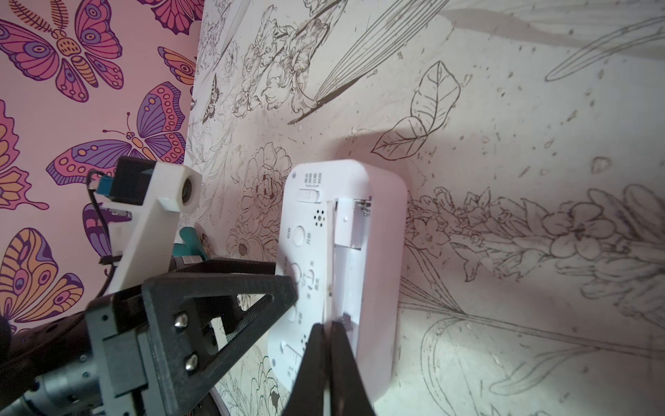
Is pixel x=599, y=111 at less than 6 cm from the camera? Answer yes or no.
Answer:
No
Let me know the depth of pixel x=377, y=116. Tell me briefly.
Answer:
17.4 cm or so.
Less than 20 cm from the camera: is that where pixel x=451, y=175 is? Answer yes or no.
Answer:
Yes
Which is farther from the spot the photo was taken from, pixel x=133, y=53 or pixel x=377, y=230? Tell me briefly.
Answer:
Pixel x=133, y=53, I'd say.
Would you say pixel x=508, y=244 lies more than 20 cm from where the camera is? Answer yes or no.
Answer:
No
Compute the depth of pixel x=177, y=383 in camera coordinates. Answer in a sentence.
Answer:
It's roughly 11.6 cm from the lens.
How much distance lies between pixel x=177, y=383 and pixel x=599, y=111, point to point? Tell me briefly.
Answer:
Around 22.3 cm, point to point.
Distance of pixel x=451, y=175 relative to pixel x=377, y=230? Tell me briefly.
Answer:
Best guess: 5.4 cm.
